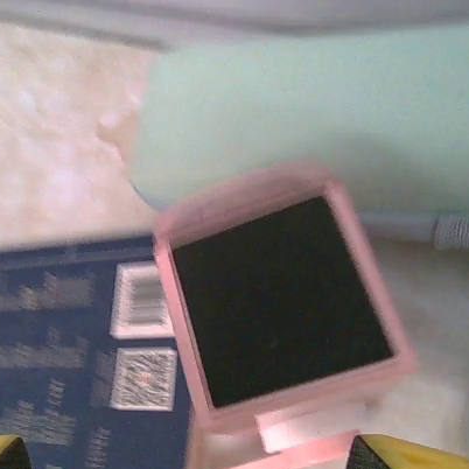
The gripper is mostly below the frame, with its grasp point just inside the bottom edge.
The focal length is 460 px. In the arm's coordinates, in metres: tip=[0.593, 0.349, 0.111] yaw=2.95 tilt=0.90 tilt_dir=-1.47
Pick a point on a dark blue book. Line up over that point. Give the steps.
Dark blue book: at (22, 410)
Where the gripper would land: (266, 467)
Offset right in the picture ≈ -0.107 m
Offset up in the picture ≈ 0.025 m
Picture right, in the arm's axes = (cos(yaw), sin(yaw)) = (cos(2.95), sin(2.95)) = (-0.982, 0.190)
Picture up, in the arm's axes = (-sin(yaw), cos(yaw)) = (-0.190, -0.982)
Move = offset right × picture right + offset up × picture up = -0.107 × (-0.982, 0.190) + 0.025 × (-0.190, -0.982) = (0.100, -0.045) m
Goal = tip + move = (0.593, 0.349) + (0.100, -0.045) = (0.693, 0.304) m
Length of the move = √(0.100² + (-0.045)²) = 0.110 m
Lined up to begin with (within 0.02 m)? 0.110 ≥ 0.02, so no
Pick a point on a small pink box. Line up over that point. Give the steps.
Small pink box: at (280, 296)
Where the gripper would land: (266, 467)
Offset right in the picture ≈ 0.019 m
Offset up in the picture ≈ 0.037 m
Picture right, in the arm's axes = (cos(yaw), sin(yaw)) = (cos(2.95), sin(2.95)) = (-0.982, 0.190)
Picture up, in the arm's axes = (-sin(yaw), cos(yaw)) = (-0.190, -0.982)
Move = offset right × picture right + offset up × picture up = 0.019 × (-0.982, 0.190) + 0.037 × (-0.190, -0.982) = (-0.026, -0.033) m
Goal = tip + move = (0.593, 0.349) + (-0.026, -0.033) = (0.567, 0.316) m
Length of the move = √((-0.026)² + (-0.033)²) = 0.042 m
Lined up to begin with (within 0.02 m)? 0.042 ≥ 0.02, so no
